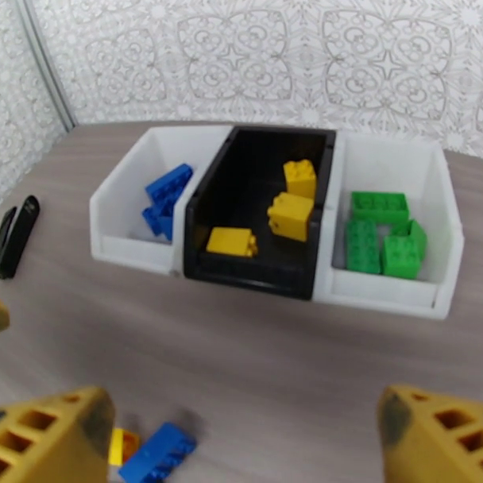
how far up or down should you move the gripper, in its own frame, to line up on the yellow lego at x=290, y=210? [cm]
3.8 cm down.
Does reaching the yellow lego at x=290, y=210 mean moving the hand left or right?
Right.
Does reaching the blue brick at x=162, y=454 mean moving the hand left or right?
Left.
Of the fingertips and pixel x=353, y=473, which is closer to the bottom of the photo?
Pixel x=353, y=473.
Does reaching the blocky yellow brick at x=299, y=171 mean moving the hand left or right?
Right.
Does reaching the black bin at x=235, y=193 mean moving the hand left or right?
Left.
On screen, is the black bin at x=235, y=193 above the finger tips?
Yes.
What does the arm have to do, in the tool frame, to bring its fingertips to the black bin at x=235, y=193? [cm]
1.7 cm left / 3.8 cm down / 30.6 cm forward.
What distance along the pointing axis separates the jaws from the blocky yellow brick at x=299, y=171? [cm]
Approximately 29.6 cm.
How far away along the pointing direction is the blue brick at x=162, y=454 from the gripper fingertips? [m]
Approximately 0.049 m.
